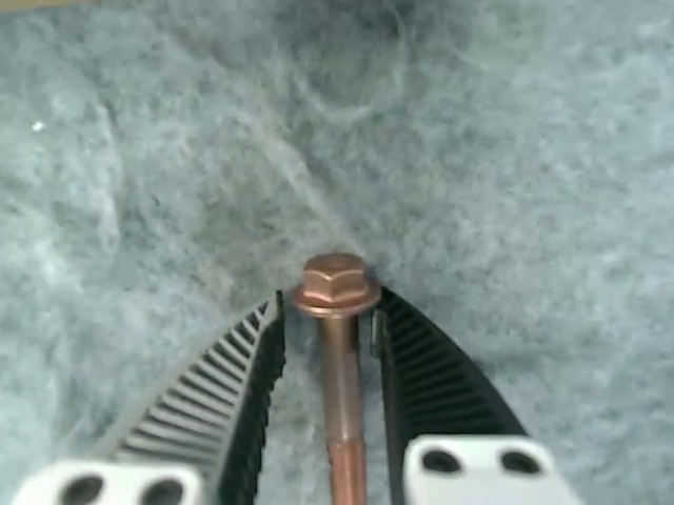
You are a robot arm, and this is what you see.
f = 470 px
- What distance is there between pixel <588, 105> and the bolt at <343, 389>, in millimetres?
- I get 85 millimetres.
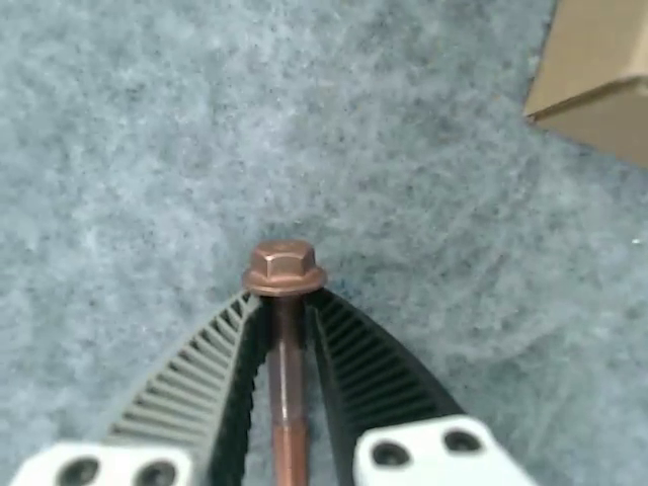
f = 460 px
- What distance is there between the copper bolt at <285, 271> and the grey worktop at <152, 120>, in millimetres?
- I get 54 millimetres.
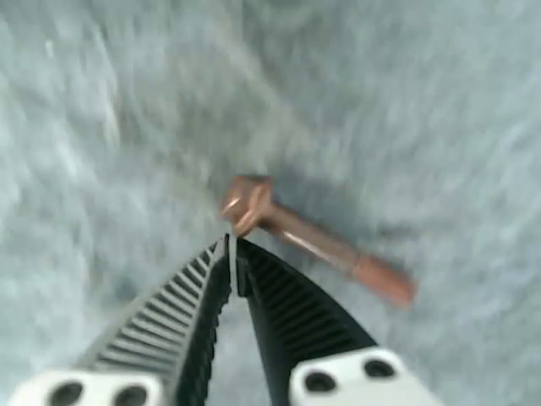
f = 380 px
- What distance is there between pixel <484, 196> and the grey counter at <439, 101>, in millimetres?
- I get 34 millimetres.
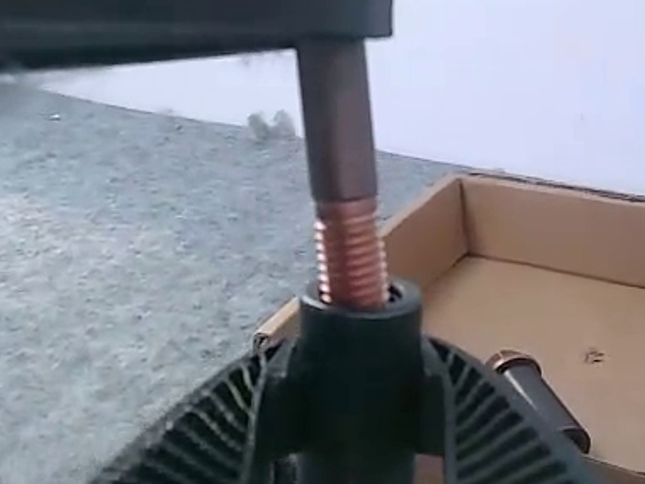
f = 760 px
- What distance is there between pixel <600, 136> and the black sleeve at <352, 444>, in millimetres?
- I get 349 millimetres.
